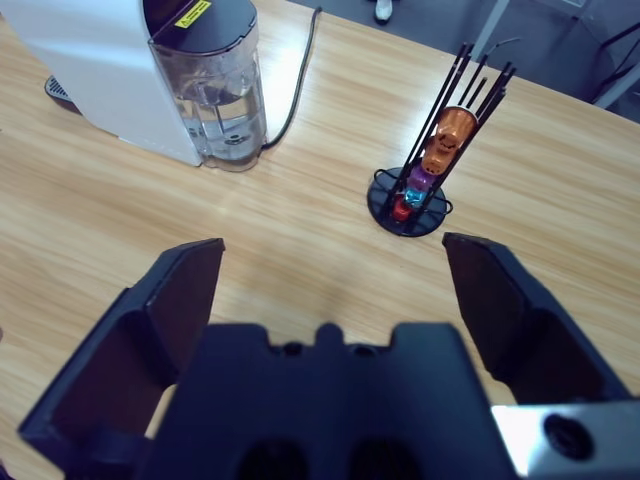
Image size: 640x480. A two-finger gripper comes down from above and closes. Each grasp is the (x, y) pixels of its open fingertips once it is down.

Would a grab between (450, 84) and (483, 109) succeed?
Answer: No

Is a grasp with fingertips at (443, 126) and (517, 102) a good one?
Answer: Yes

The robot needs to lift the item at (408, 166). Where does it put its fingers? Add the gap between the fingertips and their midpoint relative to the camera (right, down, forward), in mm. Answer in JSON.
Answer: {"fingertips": [[428, 84], [499, 122]], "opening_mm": 71, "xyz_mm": [120, -134, 262]}

